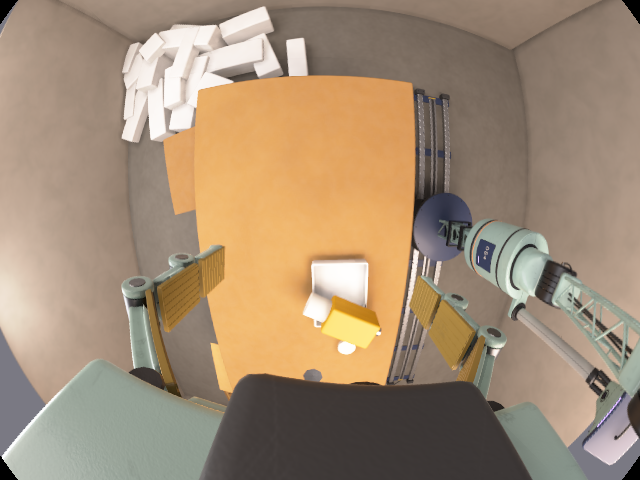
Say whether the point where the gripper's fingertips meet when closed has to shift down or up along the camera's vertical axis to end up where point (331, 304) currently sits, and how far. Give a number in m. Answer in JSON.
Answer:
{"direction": "down", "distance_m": 0.231}

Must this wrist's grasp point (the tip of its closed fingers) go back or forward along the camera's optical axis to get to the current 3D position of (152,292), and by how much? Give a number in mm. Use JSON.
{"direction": "back", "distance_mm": 99}

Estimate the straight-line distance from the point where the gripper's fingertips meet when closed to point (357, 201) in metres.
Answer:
0.794

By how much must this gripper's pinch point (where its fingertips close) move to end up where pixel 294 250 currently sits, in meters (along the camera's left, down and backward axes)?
(0.112, 0.012, -0.811)

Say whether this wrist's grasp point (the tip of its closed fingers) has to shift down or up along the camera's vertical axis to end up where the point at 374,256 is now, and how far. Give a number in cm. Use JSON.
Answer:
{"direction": "down", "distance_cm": 3.9}

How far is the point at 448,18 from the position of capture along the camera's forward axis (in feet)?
3.791

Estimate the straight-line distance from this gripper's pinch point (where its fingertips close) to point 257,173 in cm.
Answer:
84.2

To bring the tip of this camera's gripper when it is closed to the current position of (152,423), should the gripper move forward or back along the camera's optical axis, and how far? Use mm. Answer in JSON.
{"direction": "back", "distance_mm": 179}

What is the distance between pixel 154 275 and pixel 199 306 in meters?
0.578

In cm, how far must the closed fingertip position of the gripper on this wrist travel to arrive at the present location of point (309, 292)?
88.4

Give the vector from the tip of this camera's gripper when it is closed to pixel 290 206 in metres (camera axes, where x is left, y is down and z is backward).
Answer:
(0.125, -0.175, -0.765)

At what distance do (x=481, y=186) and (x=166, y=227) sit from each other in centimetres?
278.8

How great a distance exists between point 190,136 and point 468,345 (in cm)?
120.8

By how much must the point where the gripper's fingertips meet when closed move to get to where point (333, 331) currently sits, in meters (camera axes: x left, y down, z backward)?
(-0.054, 0.336, -0.689)

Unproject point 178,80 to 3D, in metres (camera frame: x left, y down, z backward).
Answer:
(1.036, -1.168, -1.197)

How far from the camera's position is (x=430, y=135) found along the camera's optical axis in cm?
154.8

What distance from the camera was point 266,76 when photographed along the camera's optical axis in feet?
4.549

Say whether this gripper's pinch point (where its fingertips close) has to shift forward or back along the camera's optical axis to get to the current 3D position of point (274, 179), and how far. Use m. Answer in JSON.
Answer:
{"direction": "forward", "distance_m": 0.739}

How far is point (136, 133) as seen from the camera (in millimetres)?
1488

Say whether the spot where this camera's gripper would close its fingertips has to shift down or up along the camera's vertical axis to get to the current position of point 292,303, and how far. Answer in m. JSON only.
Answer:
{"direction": "down", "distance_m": 0.269}
